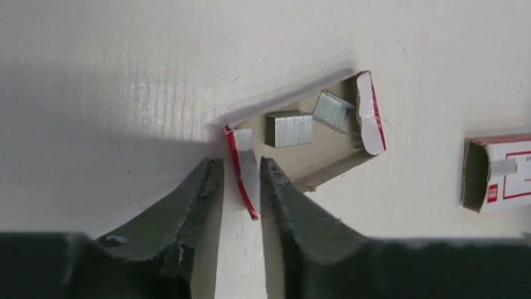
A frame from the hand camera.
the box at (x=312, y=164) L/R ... right
